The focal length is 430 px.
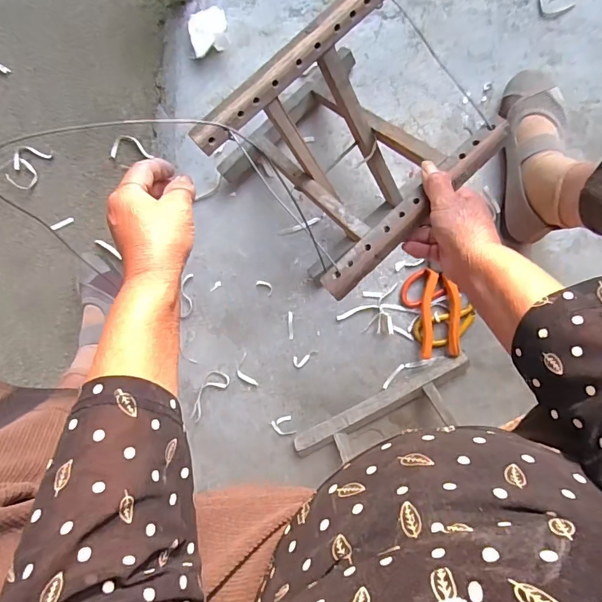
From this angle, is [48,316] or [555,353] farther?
[48,316]

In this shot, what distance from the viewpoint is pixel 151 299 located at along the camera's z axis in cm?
31.3

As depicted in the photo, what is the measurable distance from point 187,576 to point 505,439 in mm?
220

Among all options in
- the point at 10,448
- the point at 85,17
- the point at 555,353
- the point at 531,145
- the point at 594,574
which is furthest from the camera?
the point at 85,17

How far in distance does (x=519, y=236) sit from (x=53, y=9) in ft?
2.496

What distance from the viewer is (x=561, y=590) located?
0.160 metres

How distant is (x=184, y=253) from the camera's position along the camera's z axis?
34.3 cm

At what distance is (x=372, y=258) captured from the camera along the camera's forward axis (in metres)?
0.452

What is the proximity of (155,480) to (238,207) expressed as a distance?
17.80 inches

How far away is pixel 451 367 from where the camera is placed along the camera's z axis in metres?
0.652

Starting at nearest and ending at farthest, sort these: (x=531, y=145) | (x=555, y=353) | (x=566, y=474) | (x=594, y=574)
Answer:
(x=594, y=574) < (x=566, y=474) < (x=555, y=353) < (x=531, y=145)

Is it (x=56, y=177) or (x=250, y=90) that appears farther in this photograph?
(x=56, y=177)

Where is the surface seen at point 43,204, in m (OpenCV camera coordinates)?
(-0.406, -0.152, 0.678)

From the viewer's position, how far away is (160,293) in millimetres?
317

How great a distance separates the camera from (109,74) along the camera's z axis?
657 mm

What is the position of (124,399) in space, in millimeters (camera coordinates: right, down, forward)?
(-114, 63, 280)

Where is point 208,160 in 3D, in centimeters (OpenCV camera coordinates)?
(-13.9, -21.1, 64.8)

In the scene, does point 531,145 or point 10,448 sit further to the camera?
point 531,145

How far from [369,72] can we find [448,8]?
135 millimetres

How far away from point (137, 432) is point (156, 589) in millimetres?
86

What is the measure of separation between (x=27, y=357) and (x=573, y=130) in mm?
907

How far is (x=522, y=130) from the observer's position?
578 millimetres

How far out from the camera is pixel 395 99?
62.8cm
